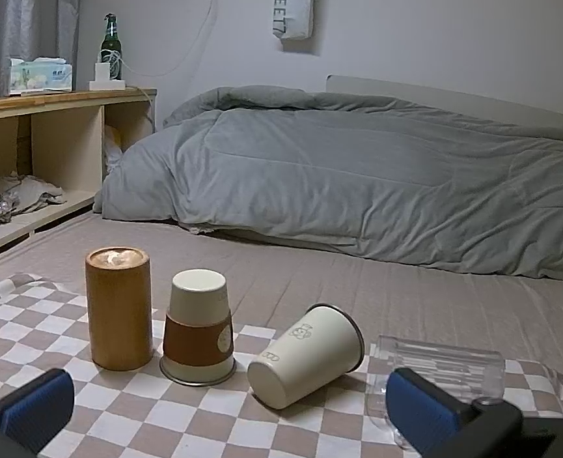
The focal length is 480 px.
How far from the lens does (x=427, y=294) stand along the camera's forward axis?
0.945 metres

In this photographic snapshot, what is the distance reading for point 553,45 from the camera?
1.297m

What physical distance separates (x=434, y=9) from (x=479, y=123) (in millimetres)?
381

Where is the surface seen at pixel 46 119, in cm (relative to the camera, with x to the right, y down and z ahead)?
(-66.8, -32.4, 125.6)

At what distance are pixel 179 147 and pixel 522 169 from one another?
917 millimetres

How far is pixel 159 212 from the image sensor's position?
1177 mm

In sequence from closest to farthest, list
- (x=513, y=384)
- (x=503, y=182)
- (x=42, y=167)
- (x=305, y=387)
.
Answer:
(x=305, y=387), (x=513, y=384), (x=503, y=182), (x=42, y=167)

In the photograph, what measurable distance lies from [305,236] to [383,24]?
737 mm

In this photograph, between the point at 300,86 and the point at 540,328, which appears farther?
the point at 300,86

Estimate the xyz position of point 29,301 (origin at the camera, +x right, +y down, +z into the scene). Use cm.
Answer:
(-34.5, 9.8, 59.9)

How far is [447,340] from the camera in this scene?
76.5cm

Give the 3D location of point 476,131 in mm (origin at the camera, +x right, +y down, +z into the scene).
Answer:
(560, -279, 1292)

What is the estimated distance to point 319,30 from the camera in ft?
4.631

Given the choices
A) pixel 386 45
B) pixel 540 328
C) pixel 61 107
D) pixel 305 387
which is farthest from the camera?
pixel 386 45

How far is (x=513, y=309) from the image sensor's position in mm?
894

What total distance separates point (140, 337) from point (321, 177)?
0.751 m

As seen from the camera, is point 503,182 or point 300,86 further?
point 300,86

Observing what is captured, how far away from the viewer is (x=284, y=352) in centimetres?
45.3

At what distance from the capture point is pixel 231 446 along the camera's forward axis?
39.6 cm

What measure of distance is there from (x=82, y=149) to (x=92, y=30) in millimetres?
548

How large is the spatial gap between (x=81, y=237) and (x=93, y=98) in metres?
0.395

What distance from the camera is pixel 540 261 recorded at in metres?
1.062

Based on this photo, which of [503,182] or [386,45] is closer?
[503,182]
